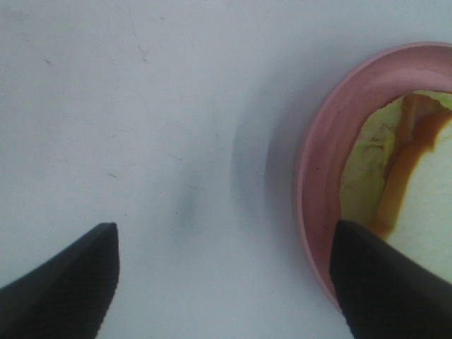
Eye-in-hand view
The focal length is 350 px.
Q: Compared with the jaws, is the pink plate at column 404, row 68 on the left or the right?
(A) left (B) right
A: (B) right
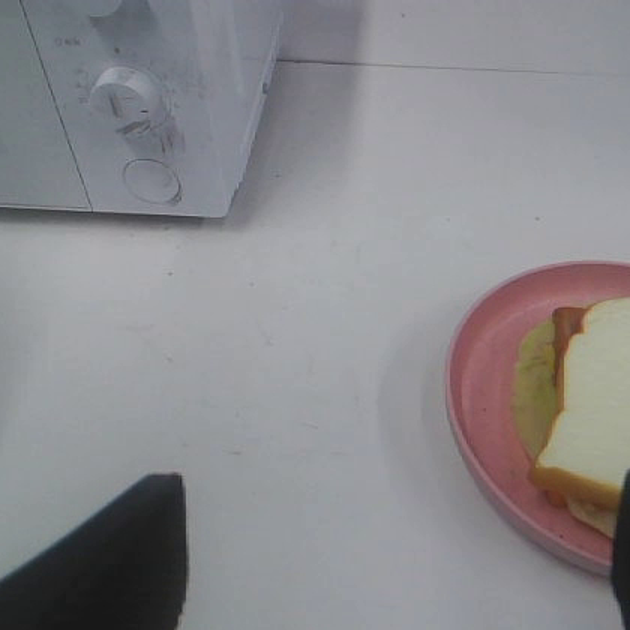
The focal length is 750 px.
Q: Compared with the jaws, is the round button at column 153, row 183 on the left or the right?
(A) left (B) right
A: (A) left
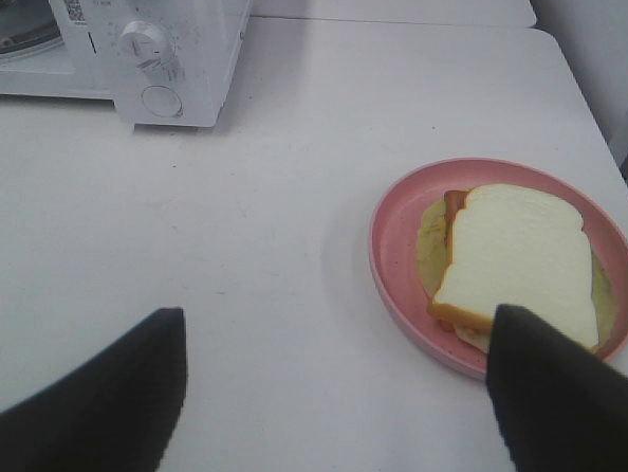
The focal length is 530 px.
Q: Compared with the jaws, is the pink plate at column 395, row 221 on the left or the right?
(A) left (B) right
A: (B) right
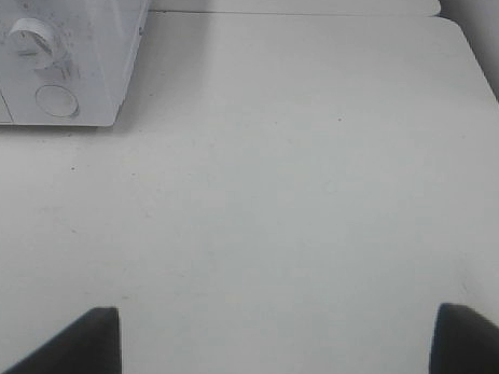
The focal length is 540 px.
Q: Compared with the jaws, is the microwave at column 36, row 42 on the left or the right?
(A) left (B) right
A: (A) left
